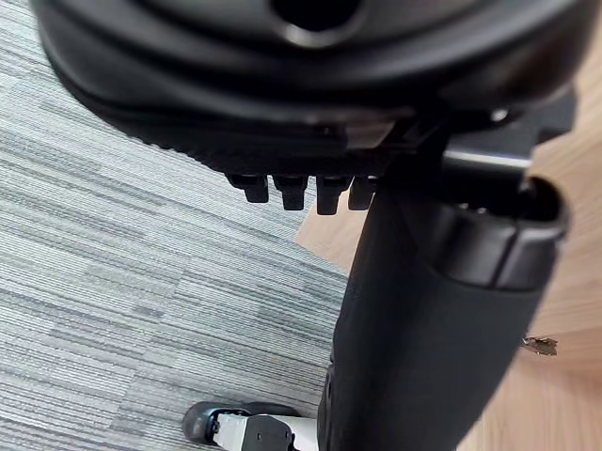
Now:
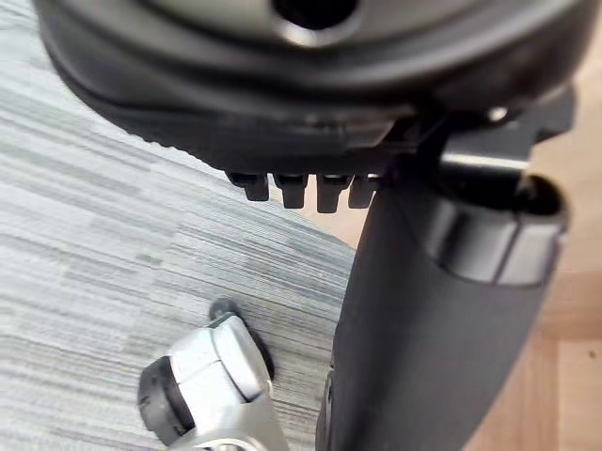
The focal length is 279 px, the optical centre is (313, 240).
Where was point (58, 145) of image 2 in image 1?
[55, 186]
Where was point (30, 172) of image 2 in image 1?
[20, 215]
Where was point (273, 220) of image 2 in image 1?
[286, 263]
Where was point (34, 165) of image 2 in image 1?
[25, 208]
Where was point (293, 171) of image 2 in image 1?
on the gripper
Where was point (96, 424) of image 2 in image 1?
out of view
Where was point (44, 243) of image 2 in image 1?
[28, 295]
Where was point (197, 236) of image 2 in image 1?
[202, 283]
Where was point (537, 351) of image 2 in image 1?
[583, 404]
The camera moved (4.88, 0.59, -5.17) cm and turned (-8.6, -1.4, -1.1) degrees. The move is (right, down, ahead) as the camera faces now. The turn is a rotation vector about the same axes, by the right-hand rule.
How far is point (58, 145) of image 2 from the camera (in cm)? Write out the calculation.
In image 1: (55, 186)
Lens distortion: small
With the camera's turn undone = (55, 186) rotated by (8.6, 1.4, 1.1) degrees = (58, 138)
Shift in y = 138 - 145 = -7 px, too small to triangulate
Estimated depth ≈ 54.4 cm
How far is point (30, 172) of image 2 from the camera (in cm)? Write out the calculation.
In image 1: (20, 215)
Lens distortion: small
With the camera's turn undone = (20, 215) rotated by (8.6, 1.4, 1.1) degrees = (28, 167)
Shift in y = 167 - 172 = -5 px, too small to triangulate
Estimated depth ≈ 51.8 cm
